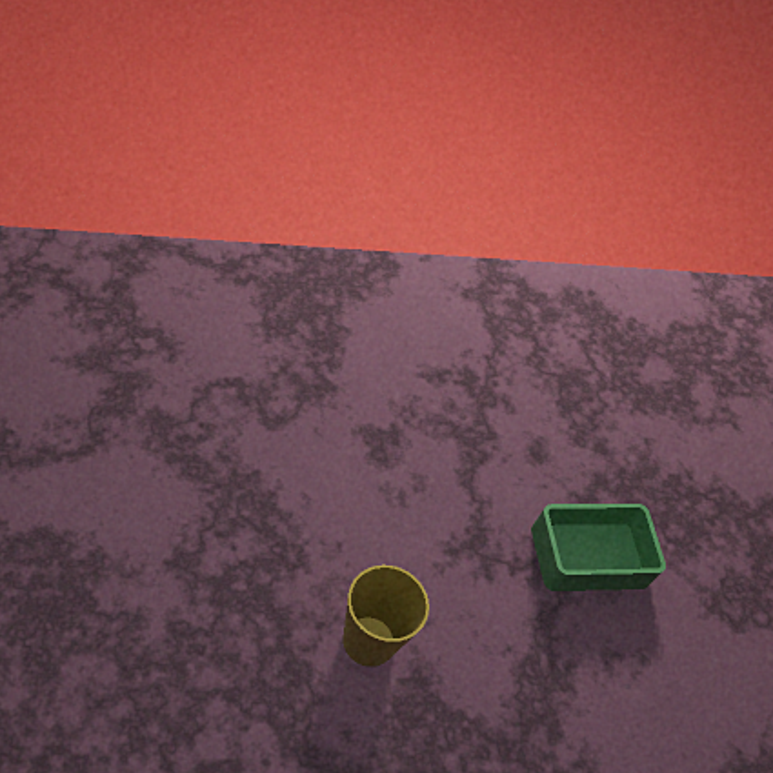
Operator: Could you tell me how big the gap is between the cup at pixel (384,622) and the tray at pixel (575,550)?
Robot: 20.5cm
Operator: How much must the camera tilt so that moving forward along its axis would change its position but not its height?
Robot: 51°
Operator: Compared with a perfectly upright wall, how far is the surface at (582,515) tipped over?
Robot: 4°
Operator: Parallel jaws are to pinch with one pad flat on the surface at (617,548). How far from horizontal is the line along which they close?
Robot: 90°
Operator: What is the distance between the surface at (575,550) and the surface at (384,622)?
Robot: 28.1cm
